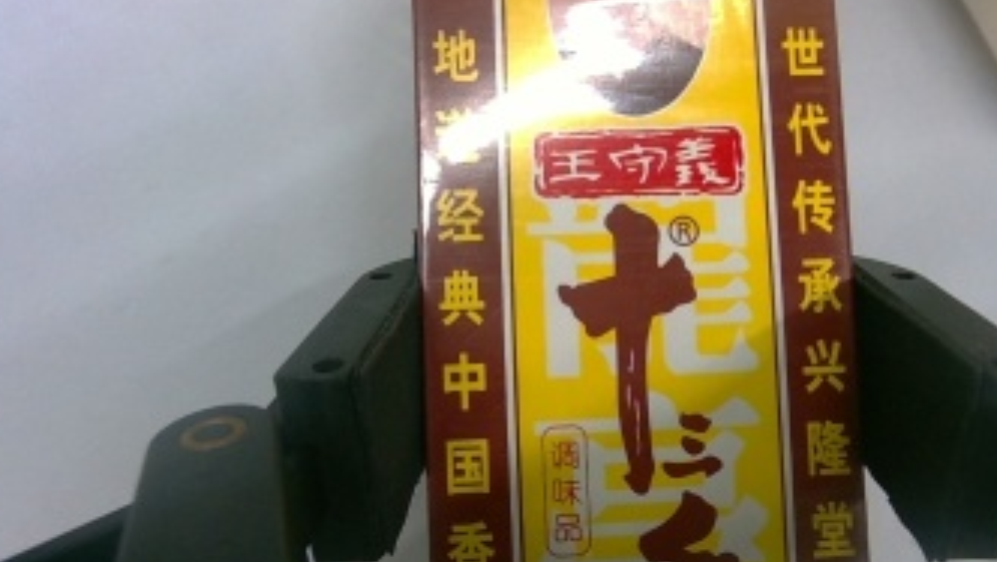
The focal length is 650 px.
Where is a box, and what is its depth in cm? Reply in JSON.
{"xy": [647, 503], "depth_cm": 7.9}
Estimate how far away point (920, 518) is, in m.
0.074
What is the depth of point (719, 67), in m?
0.083
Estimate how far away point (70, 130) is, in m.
0.102
